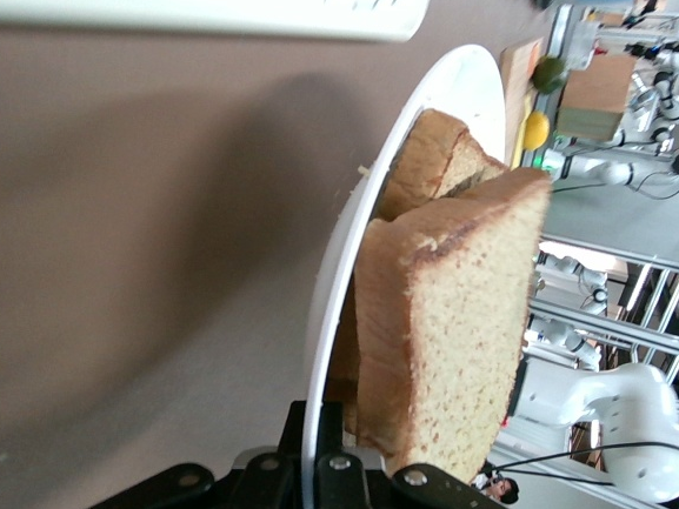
- Need depth of the spot at pixel (111, 248) from the camera.
- That's 5.5 inches.
- Between the spot at pixel (215, 32) and the spot at pixel (640, 456), which is at greater depth?
- That would be the spot at pixel (640, 456).
- Which has the larger depth value, the spot at pixel (273, 466) or the spot at pixel (648, 410)?
- The more distant is the spot at pixel (648, 410).
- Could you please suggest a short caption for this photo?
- Bread slices at a robot's gripper
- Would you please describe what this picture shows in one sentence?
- A sideways view from a black gripper shows thick slices of bread on a white dish over a plain tabletop, with white robot arms, a yellow fruit and a cardboard box in the background.
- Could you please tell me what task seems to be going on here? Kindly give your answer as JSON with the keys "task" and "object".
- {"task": "gripping or moving a dish of food", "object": "white dish holding slices of bread"}
- At what distance from the camera does the plate at pixel (458, 86) appear?
- Approximately 7.9 inches.
